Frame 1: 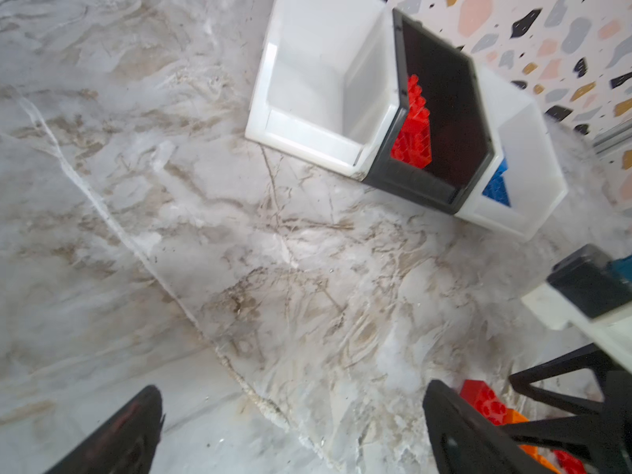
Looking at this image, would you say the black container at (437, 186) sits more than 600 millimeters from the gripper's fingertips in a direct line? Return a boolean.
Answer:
false
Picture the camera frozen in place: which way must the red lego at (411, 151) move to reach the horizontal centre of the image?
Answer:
left
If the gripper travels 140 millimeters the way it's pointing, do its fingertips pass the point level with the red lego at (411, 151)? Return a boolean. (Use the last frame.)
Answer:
false
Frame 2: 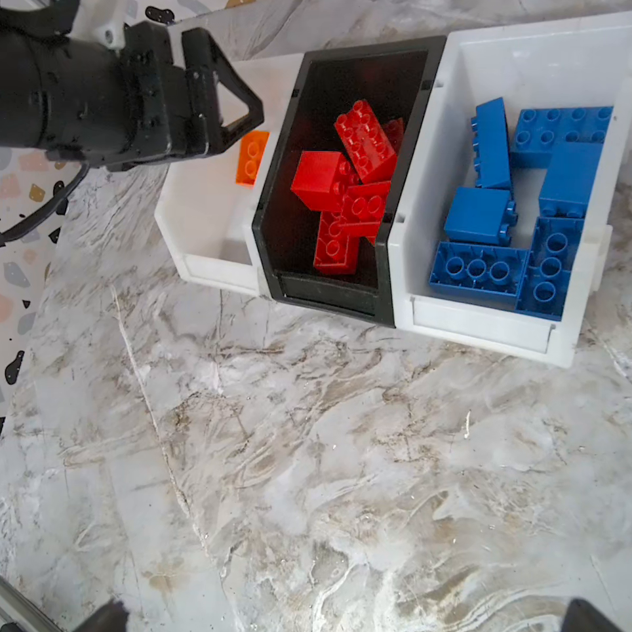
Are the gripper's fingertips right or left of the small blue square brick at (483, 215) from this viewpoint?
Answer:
left
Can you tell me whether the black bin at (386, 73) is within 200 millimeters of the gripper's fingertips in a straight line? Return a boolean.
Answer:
false
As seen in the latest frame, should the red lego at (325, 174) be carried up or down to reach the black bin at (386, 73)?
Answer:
up
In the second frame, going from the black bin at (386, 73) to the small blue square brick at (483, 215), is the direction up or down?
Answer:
down
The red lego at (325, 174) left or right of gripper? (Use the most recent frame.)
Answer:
left
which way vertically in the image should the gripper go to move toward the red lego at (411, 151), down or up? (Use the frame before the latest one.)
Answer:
up
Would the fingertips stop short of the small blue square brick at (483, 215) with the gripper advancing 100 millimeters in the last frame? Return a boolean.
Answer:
true
